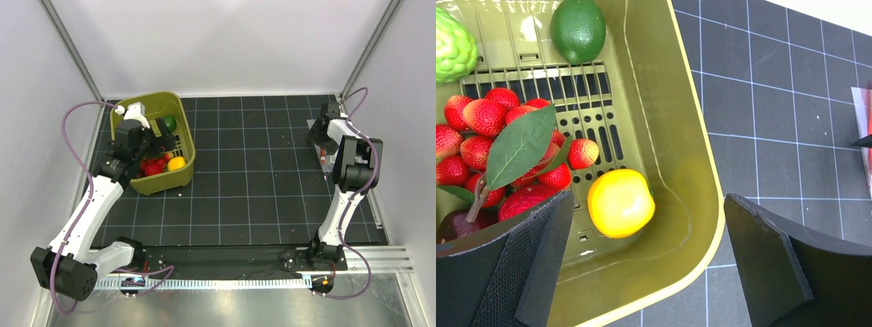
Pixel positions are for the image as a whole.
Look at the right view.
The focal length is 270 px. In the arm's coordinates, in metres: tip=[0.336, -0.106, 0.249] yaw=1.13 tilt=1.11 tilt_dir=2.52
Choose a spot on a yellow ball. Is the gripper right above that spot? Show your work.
Yellow ball: pixel (620, 203)
Where the gripper would land: (603, 208)
Offset right in the image ≈ 0.017 m
Offset up in the image ≈ 0.005 m
Image right, in the arm's axes = (cos(yaw), sin(yaw)) = (cos(1.13), sin(1.13)) = (0.427, 0.904)
Image up, in the arm's axes = (-sin(yaw), cos(yaw)) = (-0.904, 0.427)
Move = offset right × image right + offset up × image up = 0.017 × (0.427, 0.904) + 0.005 × (-0.904, 0.427) = (0.003, 0.018) m
Goal = tip + move = (0.336, -0.106) + (0.003, 0.018) = (0.339, -0.088) m
Distance to move = √(0.003² + 0.018²) = 0.018 m
Lined up (within 0.02 m)? 0.018 < 0.02, so yes
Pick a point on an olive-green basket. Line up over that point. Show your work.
Olive-green basket: pixel (708, 204)
Where the gripper would land: (603, 208)
Offset right in the image ≈ 0.089 m
Offset up in the image ≈ 0.001 m
Image right, in the arm's axes = (cos(yaw), sin(yaw)) = (cos(1.13), sin(1.13)) = (0.427, 0.904)
Image up, in the arm's axes = (-sin(yaw), cos(yaw)) = (-0.904, 0.427)
Move = offset right × image right + offset up × image up = 0.089 × (0.427, 0.904) + 0.001 × (-0.904, 0.427) = (0.037, 0.081) m
Goal = tip + move = (0.336, -0.106) + (0.037, 0.081) = (0.373, -0.025) m
Distance to move = √(0.037² + 0.081²) = 0.089 m
Lined up to begin with (within 0.02 m)? 0.089 ≥ 0.02, so no
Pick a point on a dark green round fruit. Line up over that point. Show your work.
Dark green round fruit: pixel (578, 29)
Where the gripper would land: (603, 208)
Offset right in the image ≈ -0.036 m
Offset up in the image ≈ 0.205 m
Image right, in the arm's axes = (cos(yaw), sin(yaw)) = (cos(1.13), sin(1.13)) = (0.427, 0.904)
Image up, in the arm's axes = (-sin(yaw), cos(yaw)) = (-0.904, 0.427)
Move = offset right × image right + offset up × image up = -0.036 × (0.427, 0.904) + 0.205 × (-0.904, 0.427) = (-0.201, 0.055) m
Goal = tip + move = (0.336, -0.106) + (-0.201, 0.055) = (0.135, -0.051) m
Distance to move = √((-0.201)² + 0.055²) = 0.208 m
Lined up to begin with (within 0.02 m)? 0.208 ≥ 0.02, so no
